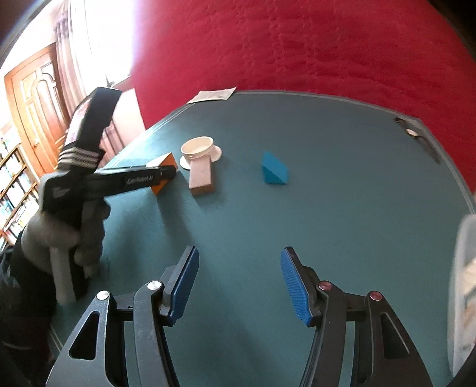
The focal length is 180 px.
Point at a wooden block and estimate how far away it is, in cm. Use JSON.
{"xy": [200, 183], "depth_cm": 20.6}
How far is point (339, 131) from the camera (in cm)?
27.8
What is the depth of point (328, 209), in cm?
17.4
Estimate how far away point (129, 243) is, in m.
0.180
